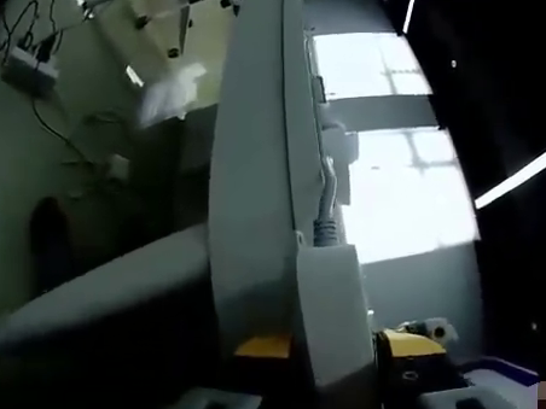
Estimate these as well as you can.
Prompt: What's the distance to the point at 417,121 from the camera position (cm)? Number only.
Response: 275

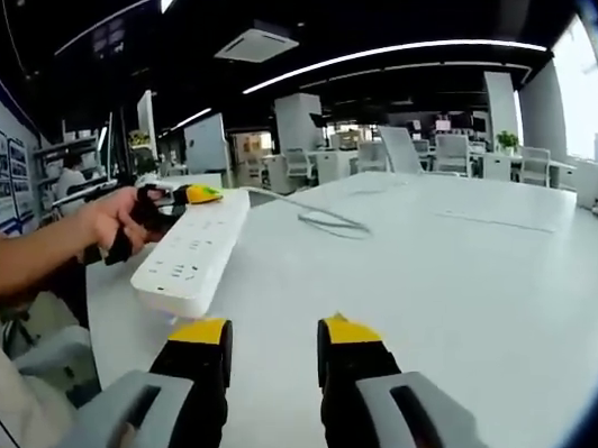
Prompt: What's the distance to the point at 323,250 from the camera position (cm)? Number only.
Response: 34

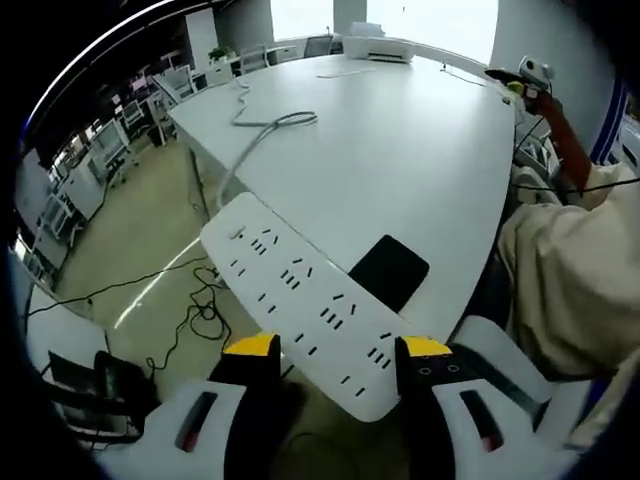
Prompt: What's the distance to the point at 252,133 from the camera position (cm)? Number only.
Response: 31

